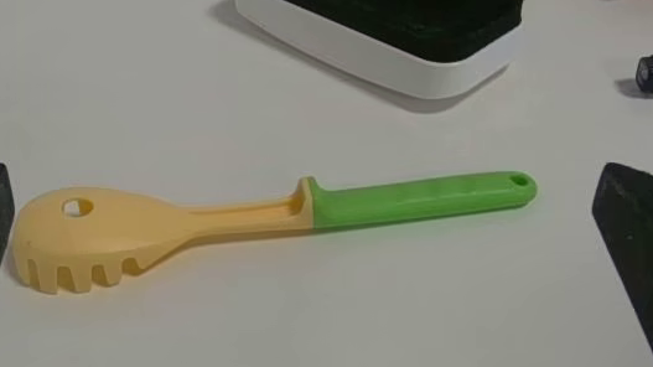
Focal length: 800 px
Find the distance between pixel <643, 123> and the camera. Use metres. 0.325
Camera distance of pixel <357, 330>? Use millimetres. 246
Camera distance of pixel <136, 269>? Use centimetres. 26.1
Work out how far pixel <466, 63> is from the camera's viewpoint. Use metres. 0.321
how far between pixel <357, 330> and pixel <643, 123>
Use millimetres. 154
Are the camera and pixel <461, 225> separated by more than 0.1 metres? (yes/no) Yes.
